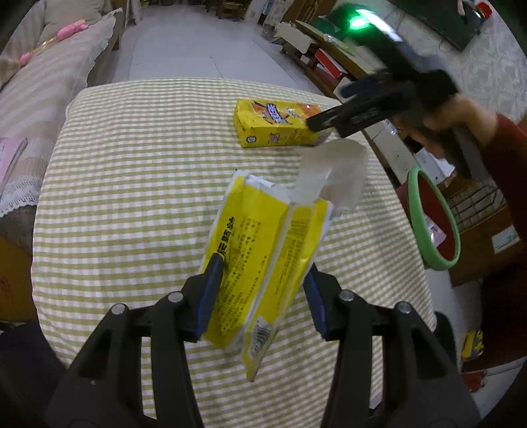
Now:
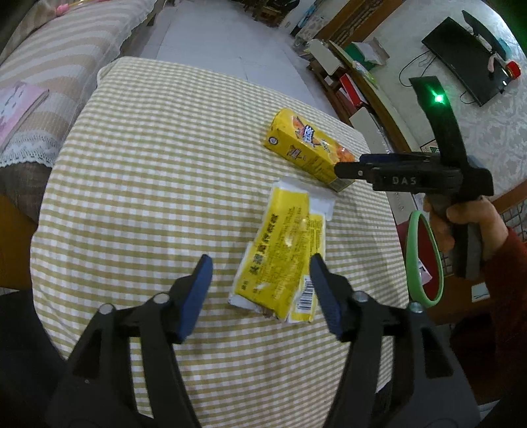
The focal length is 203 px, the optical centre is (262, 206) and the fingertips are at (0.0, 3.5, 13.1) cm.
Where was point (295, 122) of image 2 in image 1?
[256, 107]
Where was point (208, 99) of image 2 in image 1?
[163, 106]
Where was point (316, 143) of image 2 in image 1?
[285, 117]
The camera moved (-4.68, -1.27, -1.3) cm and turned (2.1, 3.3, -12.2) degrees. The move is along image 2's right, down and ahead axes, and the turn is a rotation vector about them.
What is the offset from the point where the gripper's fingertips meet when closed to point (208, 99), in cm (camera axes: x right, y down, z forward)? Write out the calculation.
In image 1: (163, 106)
Lens distortion: too large to triangulate
Depth by eye ≈ 24.9 cm
Right of the camera ≈ -7.7 cm
Down from the camera ≈ -15.0 cm
Offset = (right, down, depth) − fingertips = (-7.7, -15.0, 24.9) − (0.0, 3.5, 13.1) = (-7.7, -18.5, 11.8) cm
Between the fingers? no
